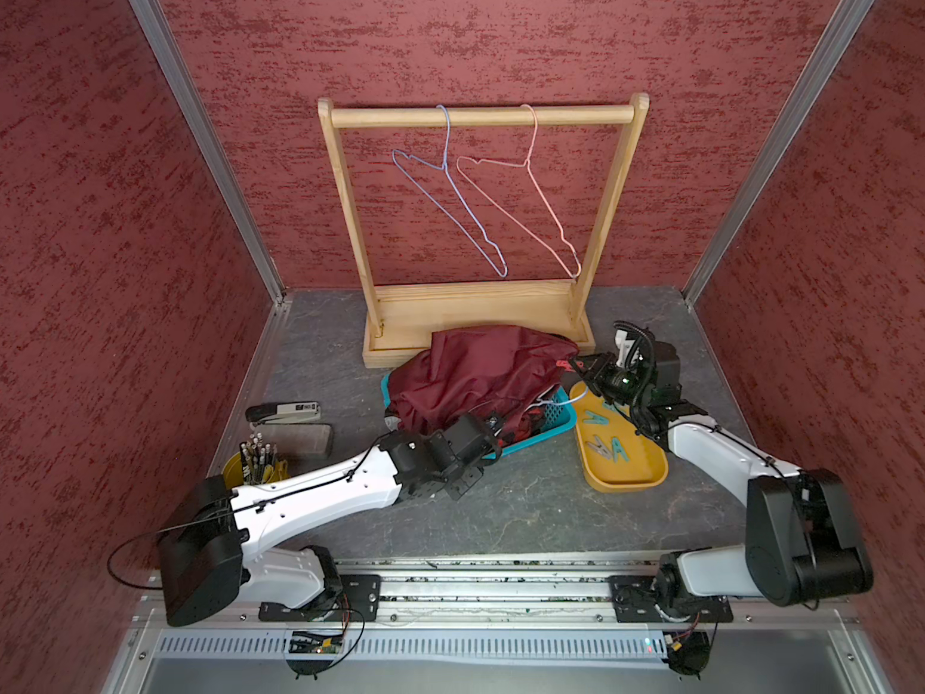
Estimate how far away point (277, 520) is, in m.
0.44
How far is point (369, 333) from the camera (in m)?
1.08
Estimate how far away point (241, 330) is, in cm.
108.4
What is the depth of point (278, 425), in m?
0.94
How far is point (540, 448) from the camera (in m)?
0.93
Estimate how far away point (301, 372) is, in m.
1.06
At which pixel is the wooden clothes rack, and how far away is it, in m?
(394, 316), 1.179 m
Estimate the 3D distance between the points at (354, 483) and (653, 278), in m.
1.04
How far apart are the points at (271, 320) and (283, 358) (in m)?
0.19
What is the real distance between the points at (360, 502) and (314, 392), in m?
0.58
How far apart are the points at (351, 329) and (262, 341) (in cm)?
25.7
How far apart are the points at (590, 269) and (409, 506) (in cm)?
64.2
